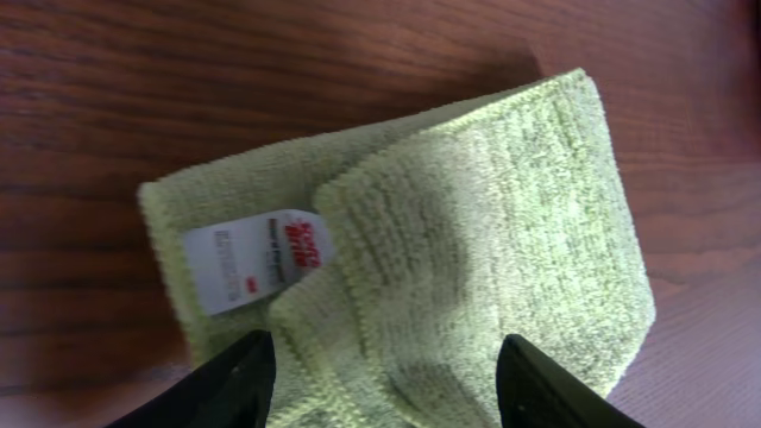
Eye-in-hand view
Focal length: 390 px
**Suppose the arm on whichever side of the frame is closer handles the white tag near <255, 253>. Is that the left-side arm?**
yes

**Suppose the image is mirrored so that its top and bottom trade places. Is the white tag near <255, 253> then on the right or left side?**
left

